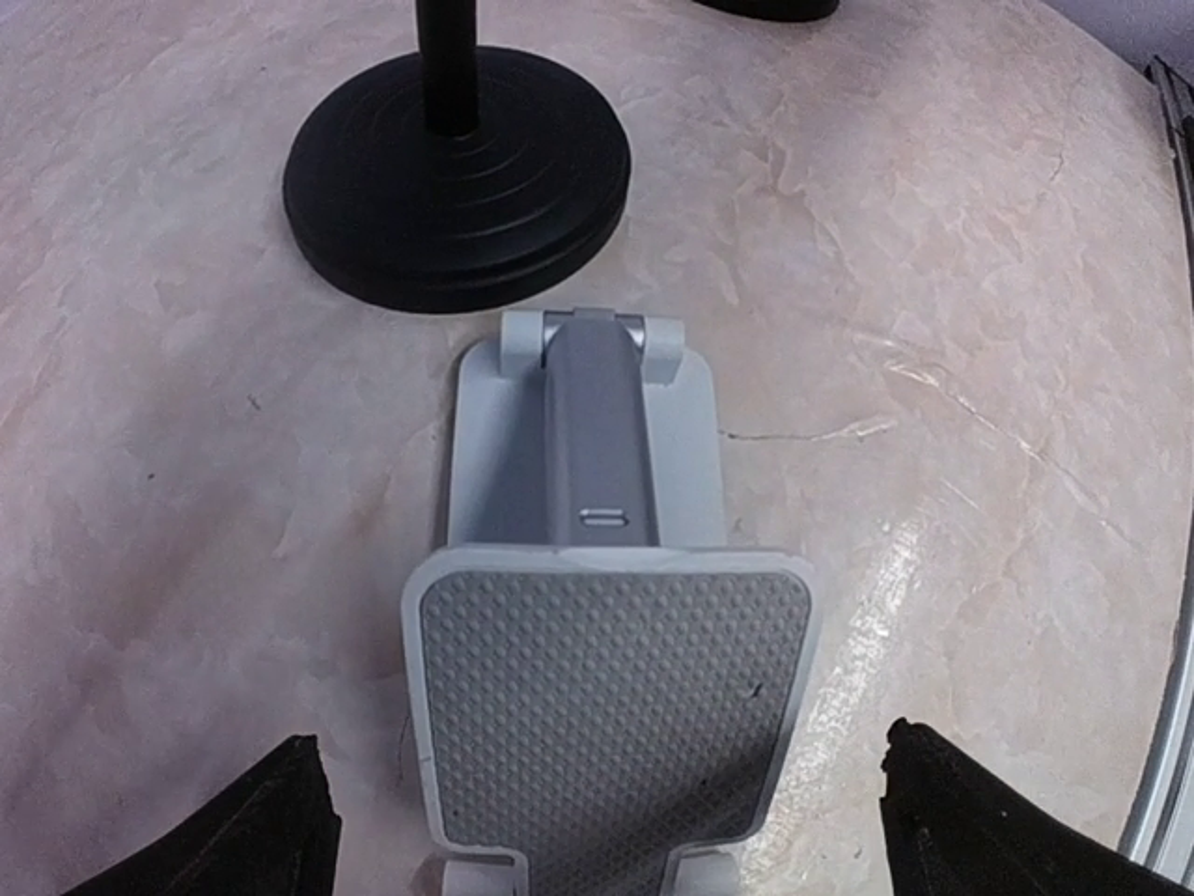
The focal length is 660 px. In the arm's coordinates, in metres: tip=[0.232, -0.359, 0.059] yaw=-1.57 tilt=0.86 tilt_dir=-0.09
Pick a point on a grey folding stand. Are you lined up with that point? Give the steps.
Grey folding stand: at (607, 663)
Where the gripper would land if it went straight down: (602, 771)
Offset right in the picture ≈ 0.000 m
Offset up in the picture ≈ 0.018 m
Picture right, in the arm's axes = (cos(yaw), sin(yaw)) = (cos(-1.57), sin(-1.57)) = (0.001, -1.000)
Picture up, in the arm's axes = (-sin(yaw), cos(yaw)) = (1.000, 0.001)
Move = offset right × picture right + offset up × picture up = 0.000 × (0.001, -1.000) + 0.018 × (1.000, 0.001) = (0.018, 0.000) m
Target = tip + move = (0.232, -0.359) + (0.018, 0.000) = (0.250, -0.359) m
Length of the move = √(0.018² + 0.000²) = 0.018 m
Lined up (within 0.02 m)? 0.018 < 0.02, so yes
